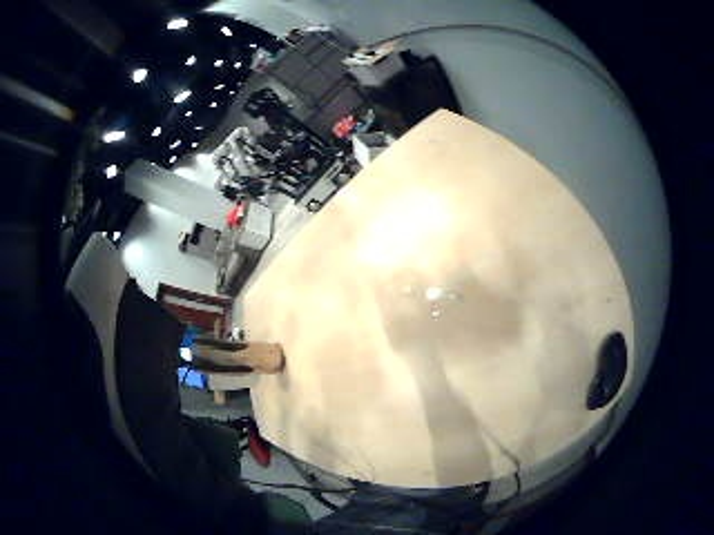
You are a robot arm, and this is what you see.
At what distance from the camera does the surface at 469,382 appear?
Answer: Maybe 5.6 in.
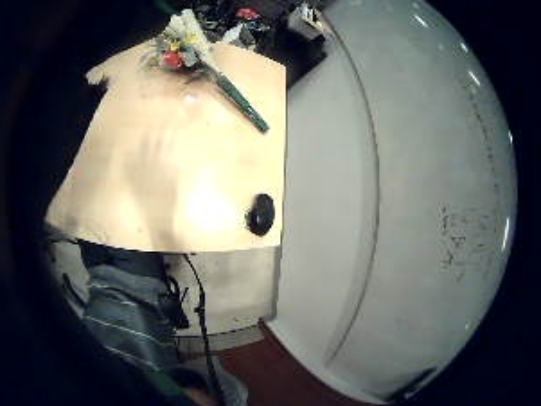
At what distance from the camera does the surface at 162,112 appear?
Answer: Maybe 7.3 in.
